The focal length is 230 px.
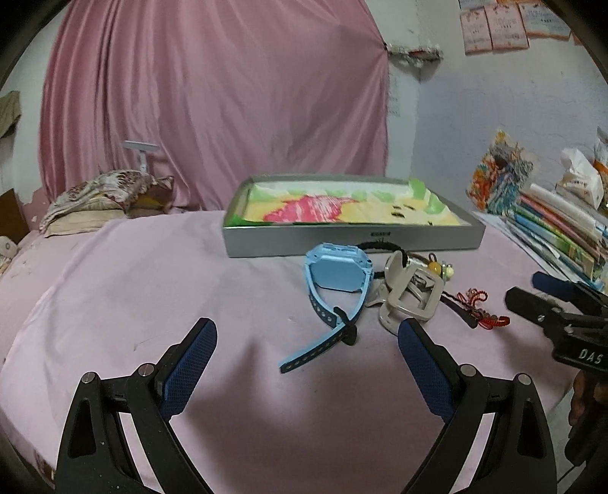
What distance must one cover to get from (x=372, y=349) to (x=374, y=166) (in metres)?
1.310

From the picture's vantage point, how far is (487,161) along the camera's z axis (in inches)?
27.72

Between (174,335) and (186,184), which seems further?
(186,184)

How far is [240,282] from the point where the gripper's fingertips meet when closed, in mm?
97

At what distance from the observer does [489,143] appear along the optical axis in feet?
2.192

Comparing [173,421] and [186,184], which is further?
[186,184]

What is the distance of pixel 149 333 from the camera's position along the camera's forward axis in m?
0.146

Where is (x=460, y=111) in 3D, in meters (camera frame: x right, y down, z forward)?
(0.755, -0.706, 0.786)

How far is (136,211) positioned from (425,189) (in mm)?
1069

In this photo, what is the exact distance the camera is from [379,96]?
3.407ft

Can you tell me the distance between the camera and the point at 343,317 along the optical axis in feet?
0.479

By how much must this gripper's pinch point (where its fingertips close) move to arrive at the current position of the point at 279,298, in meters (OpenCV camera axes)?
(-0.022, 0.001, 0.062)

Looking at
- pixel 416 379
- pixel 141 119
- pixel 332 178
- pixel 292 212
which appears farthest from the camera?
pixel 141 119

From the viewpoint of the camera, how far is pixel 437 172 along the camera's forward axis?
1.076 metres

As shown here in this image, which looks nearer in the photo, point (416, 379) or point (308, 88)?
point (416, 379)

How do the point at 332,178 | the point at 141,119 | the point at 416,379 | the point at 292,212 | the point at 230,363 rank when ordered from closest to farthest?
1. the point at 416,379
2. the point at 230,363
3. the point at 292,212
4. the point at 332,178
5. the point at 141,119

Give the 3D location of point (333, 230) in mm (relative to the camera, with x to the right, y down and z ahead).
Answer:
(28, -26, 233)

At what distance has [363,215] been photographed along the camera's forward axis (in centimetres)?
34.7

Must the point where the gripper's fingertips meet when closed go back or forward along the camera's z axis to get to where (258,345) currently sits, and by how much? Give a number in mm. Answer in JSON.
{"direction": "forward", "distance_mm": 21}

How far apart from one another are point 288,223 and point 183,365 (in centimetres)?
17.3

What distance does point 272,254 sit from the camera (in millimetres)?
244

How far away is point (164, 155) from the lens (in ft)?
3.353

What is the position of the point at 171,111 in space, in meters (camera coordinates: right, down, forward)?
(-0.715, -0.773, 0.914)

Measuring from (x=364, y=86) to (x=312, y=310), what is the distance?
1320mm

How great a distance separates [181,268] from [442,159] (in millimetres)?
1291

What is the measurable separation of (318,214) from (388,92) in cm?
121.5

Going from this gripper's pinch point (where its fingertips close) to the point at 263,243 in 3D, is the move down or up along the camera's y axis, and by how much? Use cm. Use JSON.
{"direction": "up", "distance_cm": 4.8}
